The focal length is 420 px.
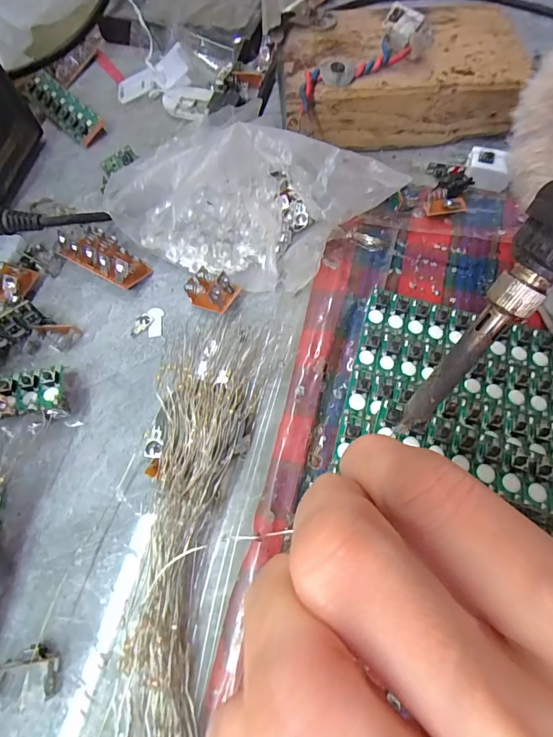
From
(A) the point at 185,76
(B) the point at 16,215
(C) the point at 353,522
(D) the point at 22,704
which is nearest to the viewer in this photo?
(C) the point at 353,522

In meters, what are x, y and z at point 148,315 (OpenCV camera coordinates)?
(-0.067, -0.027, 0.219)

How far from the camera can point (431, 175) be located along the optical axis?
258 millimetres

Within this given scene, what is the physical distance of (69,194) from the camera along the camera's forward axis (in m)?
0.253

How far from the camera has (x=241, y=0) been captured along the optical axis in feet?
1.024

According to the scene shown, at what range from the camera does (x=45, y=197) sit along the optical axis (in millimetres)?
251

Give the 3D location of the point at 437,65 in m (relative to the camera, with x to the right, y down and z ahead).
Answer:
(0.094, -0.176, 0.244)

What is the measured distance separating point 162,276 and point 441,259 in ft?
0.504

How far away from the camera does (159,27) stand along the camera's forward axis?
30.0cm

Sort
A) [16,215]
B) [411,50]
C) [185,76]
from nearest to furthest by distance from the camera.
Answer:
[16,215]
[411,50]
[185,76]

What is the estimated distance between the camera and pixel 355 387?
183 millimetres

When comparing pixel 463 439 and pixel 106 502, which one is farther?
pixel 106 502

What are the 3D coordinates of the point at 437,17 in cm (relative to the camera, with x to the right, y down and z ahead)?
(10.0, -22.0, 26.2)

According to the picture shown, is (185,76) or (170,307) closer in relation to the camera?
(170,307)

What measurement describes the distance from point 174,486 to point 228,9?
33.9 centimetres

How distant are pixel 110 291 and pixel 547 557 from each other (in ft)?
0.719

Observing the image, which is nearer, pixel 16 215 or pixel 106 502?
pixel 106 502

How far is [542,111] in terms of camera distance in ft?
0.560

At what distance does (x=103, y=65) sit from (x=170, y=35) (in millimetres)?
54

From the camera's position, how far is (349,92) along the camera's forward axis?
0.234 meters

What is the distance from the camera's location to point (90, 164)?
0.865ft

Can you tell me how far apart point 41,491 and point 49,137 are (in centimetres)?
22.9

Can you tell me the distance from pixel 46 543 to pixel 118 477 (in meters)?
0.037
